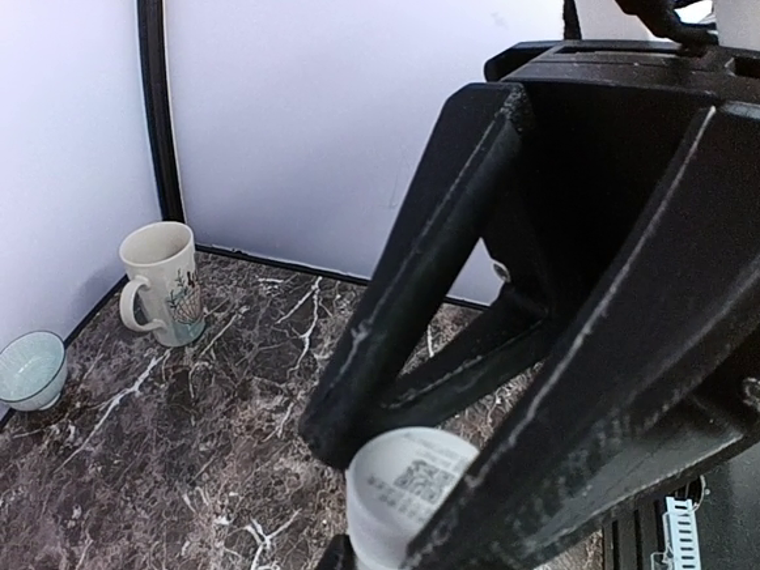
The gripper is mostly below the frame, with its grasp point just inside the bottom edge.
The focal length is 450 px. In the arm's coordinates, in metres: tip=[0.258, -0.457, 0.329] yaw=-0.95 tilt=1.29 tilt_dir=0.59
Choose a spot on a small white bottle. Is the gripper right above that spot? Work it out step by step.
Small white bottle: pixel (406, 471)
Spot straight below the gripper: (418, 551)
Gap right in the image ≈ -0.006 m
Gap up in the image ≈ 0.003 m
Image right, in the arm's axes = (cos(yaw), sin(yaw)) = (cos(-0.95), sin(-0.95)) = (0.582, -0.813)
Image up, in the arm's axes = (-sin(yaw), cos(yaw)) = (0.813, 0.582)
Move = gap right × image right + gap up × image up = -0.006 × (0.582, -0.813) + 0.003 × (0.813, 0.582) = (-0.001, 0.007) m
Goal = tip + move = (0.258, -0.457) + (-0.001, 0.007) = (0.257, -0.450) m
Length of the move = √((-0.001)² + 0.007²) = 0.007 m
Lined up (within 0.02 m)? 0.007 < 0.02, so yes
